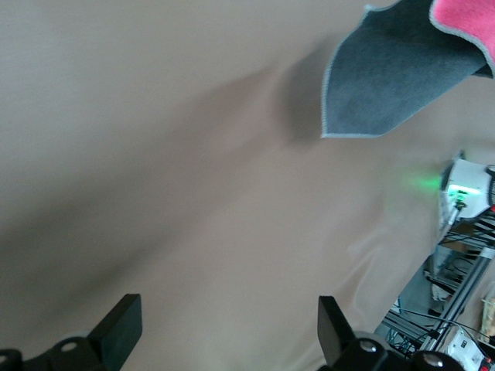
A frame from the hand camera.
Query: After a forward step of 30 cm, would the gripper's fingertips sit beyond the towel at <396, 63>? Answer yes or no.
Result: yes
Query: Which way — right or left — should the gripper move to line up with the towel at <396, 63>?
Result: right
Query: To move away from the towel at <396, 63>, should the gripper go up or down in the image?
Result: down
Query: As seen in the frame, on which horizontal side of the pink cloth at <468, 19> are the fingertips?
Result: left
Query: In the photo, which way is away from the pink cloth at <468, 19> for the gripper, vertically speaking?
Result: down
